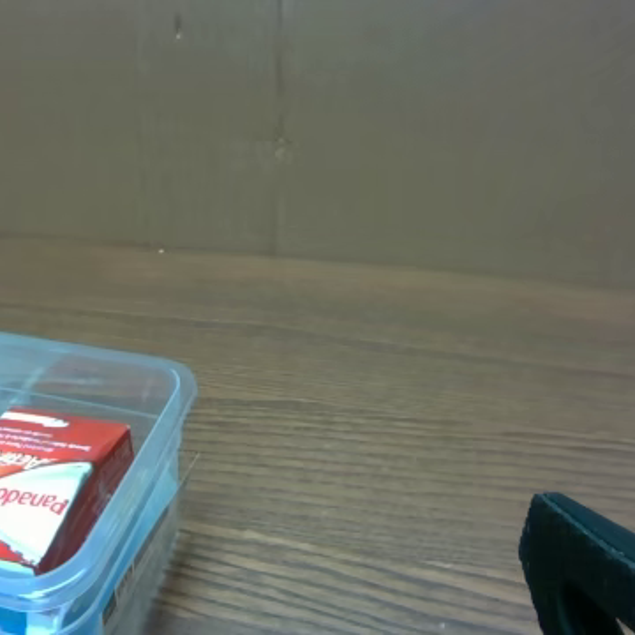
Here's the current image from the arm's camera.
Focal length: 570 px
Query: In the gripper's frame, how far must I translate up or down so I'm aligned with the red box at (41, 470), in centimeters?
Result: down by 9.7 cm
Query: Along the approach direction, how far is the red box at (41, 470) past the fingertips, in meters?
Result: 0.130 m
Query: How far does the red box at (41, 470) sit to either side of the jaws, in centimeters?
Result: left by 9.0 cm
